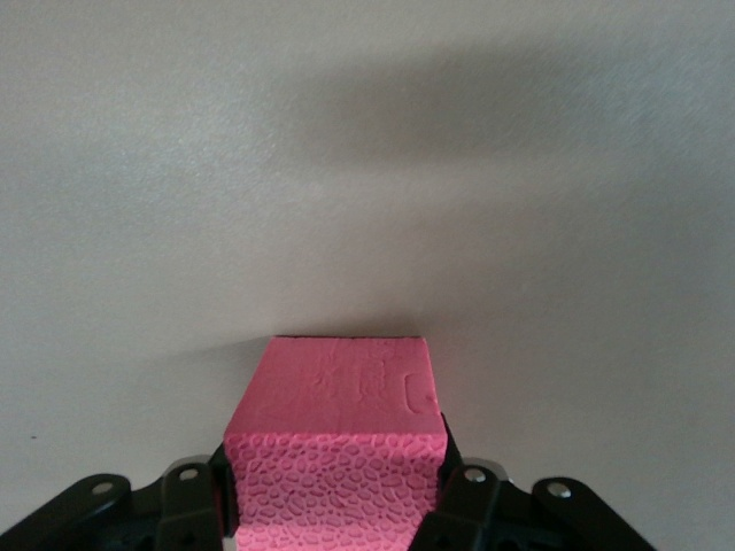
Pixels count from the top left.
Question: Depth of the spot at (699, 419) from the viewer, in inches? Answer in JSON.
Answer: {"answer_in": 7.1}

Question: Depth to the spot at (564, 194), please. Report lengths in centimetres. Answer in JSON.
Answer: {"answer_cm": 15.5}

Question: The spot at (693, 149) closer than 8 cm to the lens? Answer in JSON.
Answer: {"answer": false}

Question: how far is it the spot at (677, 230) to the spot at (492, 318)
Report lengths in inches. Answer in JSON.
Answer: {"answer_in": 2.8}

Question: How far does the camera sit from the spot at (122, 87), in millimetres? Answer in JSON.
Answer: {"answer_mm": 149}

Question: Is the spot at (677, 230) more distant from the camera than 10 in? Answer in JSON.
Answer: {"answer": false}

